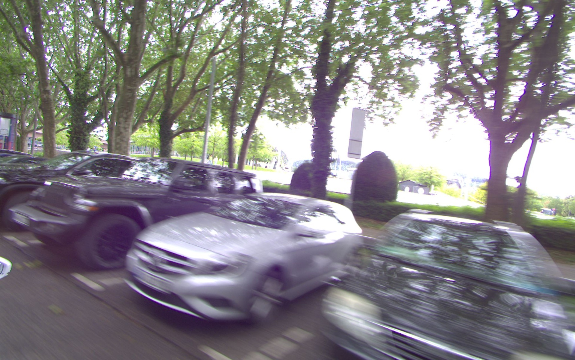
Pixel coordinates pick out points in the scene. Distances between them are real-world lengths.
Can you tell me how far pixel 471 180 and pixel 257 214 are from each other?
181ft

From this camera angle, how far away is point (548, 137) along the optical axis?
5327 millimetres

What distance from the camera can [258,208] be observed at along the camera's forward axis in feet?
17.4

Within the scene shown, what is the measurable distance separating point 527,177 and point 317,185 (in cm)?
1022

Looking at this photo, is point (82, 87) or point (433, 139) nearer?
point (433, 139)

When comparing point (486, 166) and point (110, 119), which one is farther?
point (110, 119)

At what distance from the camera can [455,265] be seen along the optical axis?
4.48m

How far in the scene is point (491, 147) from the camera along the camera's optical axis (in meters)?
11.4

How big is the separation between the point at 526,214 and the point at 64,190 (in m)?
7.83

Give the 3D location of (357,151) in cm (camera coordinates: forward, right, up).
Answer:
(753, 176, 89)

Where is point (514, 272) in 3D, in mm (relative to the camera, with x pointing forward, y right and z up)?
(3399, 2600, -932)

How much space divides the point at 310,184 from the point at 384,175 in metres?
4.42

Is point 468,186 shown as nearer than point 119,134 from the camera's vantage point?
No

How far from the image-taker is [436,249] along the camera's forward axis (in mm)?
3839

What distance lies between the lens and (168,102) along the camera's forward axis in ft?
72.4

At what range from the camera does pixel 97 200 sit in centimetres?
403

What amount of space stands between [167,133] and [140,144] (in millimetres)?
40766

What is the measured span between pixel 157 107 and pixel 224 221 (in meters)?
30.1

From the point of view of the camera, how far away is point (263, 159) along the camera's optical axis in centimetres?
6106

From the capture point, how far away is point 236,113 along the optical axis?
29.6 feet

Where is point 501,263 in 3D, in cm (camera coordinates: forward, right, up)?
(344, 248, -84)

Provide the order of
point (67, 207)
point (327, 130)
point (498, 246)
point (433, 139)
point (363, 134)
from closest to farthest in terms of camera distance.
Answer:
point (498, 246) → point (67, 207) → point (363, 134) → point (327, 130) → point (433, 139)

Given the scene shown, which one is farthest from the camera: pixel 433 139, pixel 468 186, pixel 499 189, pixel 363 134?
pixel 468 186
